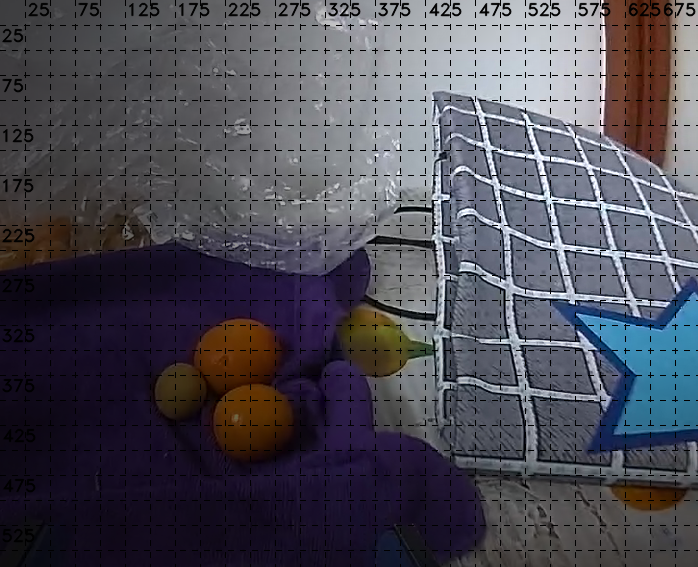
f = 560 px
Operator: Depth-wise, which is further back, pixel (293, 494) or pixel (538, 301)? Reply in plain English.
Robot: Pixel (538, 301), I'd say.
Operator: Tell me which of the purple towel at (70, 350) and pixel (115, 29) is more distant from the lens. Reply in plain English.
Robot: My answer is pixel (115, 29).
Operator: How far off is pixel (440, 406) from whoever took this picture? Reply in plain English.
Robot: About 24 cm.
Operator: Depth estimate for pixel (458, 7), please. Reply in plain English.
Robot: 49 cm or so.
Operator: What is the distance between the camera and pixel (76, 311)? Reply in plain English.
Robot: I'd estimate 33 cm.
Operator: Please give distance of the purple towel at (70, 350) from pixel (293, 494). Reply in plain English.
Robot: approx 19 cm
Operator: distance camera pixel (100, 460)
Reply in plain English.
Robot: 22 cm from the camera.
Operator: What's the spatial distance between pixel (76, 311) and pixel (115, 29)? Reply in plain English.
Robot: About 27 cm apart.
